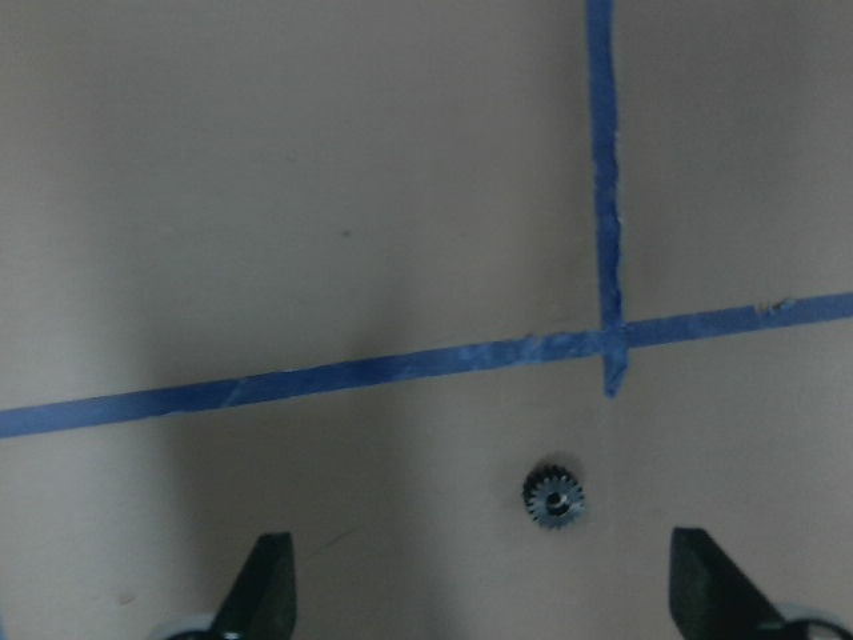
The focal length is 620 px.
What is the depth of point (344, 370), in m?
0.223
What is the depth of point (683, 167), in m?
0.222
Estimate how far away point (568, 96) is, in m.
0.215
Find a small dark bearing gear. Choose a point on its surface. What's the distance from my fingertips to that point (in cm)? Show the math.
Where the fingertips would meet: at (478, 544), depth ≈ 16.0 cm
Small dark bearing gear: at (552, 494), depth ≈ 23.4 cm
Forward = object depth − fingertip depth = 23.4 − 16.0 = 7.4 cm
Right of the fingertips ≈ 3.4 cm
Down from the fingertips ≈ 0.8 cm
Distance = √(forward² + right² + down²) = √(7.4² + 3.4² + 0.8²) = 8.2 cm
